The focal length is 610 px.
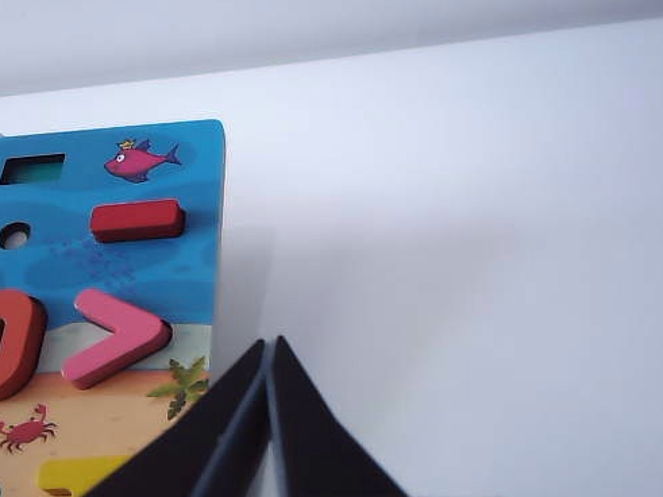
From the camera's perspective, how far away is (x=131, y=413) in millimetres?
194

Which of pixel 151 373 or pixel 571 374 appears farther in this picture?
pixel 571 374

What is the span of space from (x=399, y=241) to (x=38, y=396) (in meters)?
0.196

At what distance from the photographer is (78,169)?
0.823ft

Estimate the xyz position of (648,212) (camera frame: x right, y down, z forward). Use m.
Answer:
(0.166, -0.019, 0.331)

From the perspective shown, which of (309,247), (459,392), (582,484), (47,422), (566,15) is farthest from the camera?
(566,15)

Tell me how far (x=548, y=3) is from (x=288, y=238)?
0.979ft

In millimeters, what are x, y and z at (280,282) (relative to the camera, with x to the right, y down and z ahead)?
(-27, 18, 320)

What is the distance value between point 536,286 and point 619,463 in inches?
3.55

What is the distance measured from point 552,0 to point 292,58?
0.676ft

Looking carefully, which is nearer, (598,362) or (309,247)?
(598,362)

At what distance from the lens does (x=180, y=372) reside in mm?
201

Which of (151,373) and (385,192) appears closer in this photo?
(151,373)

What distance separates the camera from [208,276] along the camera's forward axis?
0.219m

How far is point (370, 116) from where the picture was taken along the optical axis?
0.417 metres

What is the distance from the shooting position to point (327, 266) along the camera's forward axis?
325 mm

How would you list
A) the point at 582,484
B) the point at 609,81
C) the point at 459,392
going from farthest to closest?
the point at 609,81 → the point at 459,392 → the point at 582,484

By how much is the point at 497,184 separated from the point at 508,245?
0.049m

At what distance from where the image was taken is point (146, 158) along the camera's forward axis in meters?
0.251

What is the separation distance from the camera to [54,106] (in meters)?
0.475

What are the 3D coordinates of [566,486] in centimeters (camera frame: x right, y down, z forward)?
(8.8, 8.9, 23.5)

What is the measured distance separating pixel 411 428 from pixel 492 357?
51 millimetres

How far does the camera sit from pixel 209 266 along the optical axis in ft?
0.726
